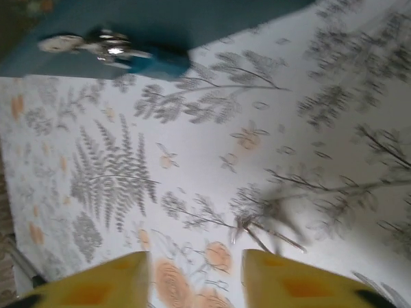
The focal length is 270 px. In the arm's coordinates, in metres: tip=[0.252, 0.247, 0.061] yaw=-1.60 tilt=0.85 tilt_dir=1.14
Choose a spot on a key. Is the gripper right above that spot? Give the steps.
Key: at (247, 223)
Where the gripper would land: (268, 225)
Gap right in the picture ~ -0.012 m
Gap up in the picture ~ -0.002 m
Picture right, in the arm's axes = (cos(yaw), sin(yaw)) = (cos(-1.60), sin(-1.60)) = (-0.029, -1.000)
Picture up, in the arm's axes = (-sin(yaw), cos(yaw)) = (1.000, -0.029)
Move = gap right * picture right + gap up * picture up = -0.012 * (-0.029, -1.000) + (-0.002) * (1.000, -0.029) = (-0.002, 0.012) m
New position = tip + move = (0.252, 0.247) + (-0.002, 0.012) = (0.250, 0.259) m
Length of the move = sqrt((-0.002)**2 + 0.012**2) = 0.012 m
Lined up (within 0.02 m)? 0.012 < 0.02, so yes
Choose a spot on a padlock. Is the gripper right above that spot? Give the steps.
Padlock: at (120, 51)
Where the gripper would land: (268, 225)
Gap right in the picture ~ -0.050 m
Gap up in the picture ~ 0.081 m
Picture right, in the arm's axes = (cos(yaw), sin(yaw)) = (cos(-1.60), sin(-1.60)) = (-0.029, -1.000)
Picture up, in the arm's axes = (-sin(yaw), cos(yaw)) = (1.000, -0.029)
Move = gap right * picture right + gap up * picture up = -0.050 * (-0.029, -1.000) + 0.081 * (1.000, -0.029) = (0.082, 0.048) m
New position = tip + move = (0.252, 0.247) + (0.082, 0.048) = (0.334, 0.295) m
Length of the move = sqrt(0.082**2 + 0.048**2) = 0.095 m
Lined up (within 0.02 m)? 0.095 >= 0.02, so no
